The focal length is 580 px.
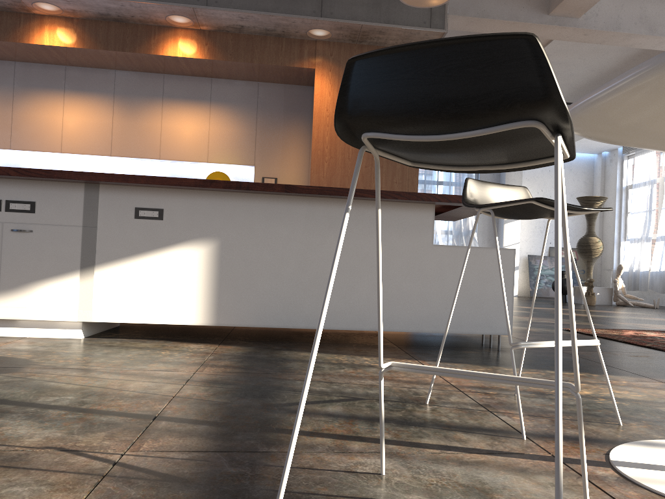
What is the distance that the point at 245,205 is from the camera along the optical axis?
3457 millimetres

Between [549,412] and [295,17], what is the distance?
4.28 metres

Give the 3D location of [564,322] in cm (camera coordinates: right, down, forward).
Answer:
(234, 68, 649)

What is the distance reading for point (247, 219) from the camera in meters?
3.46

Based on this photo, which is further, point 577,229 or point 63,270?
point 577,229

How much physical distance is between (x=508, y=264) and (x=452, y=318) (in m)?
0.50

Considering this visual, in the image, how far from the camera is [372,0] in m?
5.21

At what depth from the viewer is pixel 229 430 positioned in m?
1.64

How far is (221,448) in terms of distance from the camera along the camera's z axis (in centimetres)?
147

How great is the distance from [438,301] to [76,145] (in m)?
4.32

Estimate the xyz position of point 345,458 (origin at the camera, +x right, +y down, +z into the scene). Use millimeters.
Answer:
(-29, 491, 1439)

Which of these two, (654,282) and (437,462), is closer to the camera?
(437,462)

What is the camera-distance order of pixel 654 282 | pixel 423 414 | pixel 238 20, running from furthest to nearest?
pixel 654 282 > pixel 238 20 > pixel 423 414

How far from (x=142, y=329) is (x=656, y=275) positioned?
1213 cm

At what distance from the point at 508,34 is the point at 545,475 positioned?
1.03 metres

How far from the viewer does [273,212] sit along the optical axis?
348 cm

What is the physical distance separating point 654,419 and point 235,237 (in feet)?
7.83

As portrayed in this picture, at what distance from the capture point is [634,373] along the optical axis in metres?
3.02

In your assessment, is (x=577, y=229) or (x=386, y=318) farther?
(x=577, y=229)

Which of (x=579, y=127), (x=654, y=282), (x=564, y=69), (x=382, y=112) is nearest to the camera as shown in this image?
(x=382, y=112)

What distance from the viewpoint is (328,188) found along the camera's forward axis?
11.1ft

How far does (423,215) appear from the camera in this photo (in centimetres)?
359

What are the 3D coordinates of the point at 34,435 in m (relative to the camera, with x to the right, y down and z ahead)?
(-0.85, 0.46, 1.51)
